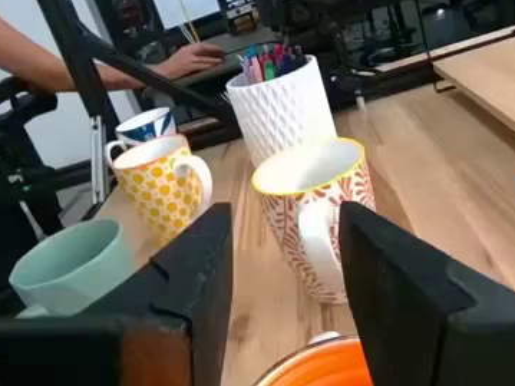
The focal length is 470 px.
To switch this shot from landscape to portrait, suppose you rotate it a quarter turn to the right, clockwise. Would the yellow-dotted mug seen at (162, 175) then sit below or above the orange mug seen at (326, 370)?
=> above
Drag the yellow-dotted mug seen at (162, 175) horizontally toward the nearest side edge of the frame. Which of its sides is at the front, left or right?
=> left
Which wording, farther from or closer to, turns 'the yellow-dotted mug seen at (162, 175) is ___ the lens than the orange mug seen at (326, 370)' into a correct statement?
=> farther from
After exchanging the positions of the yellow-dotted mug seen at (162, 175) and the orange mug seen at (326, 370), would the camera see the orange mug seen at (326, 370) as the nearer of the two?
=> no
